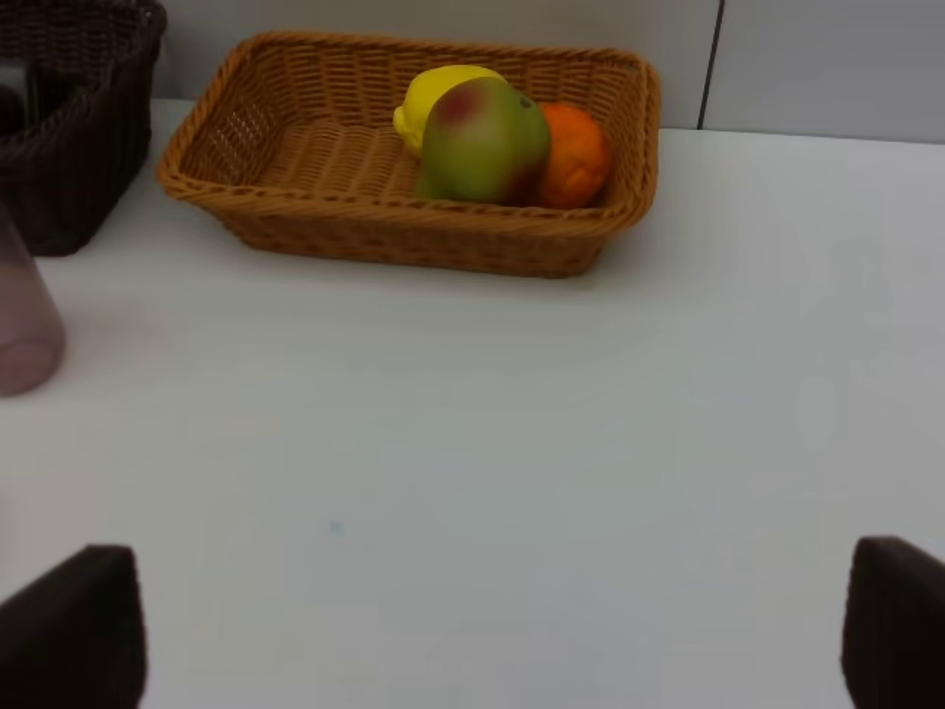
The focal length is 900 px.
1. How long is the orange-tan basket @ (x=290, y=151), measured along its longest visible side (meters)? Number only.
0.290
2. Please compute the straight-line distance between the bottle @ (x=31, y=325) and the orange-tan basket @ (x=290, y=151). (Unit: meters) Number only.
0.228
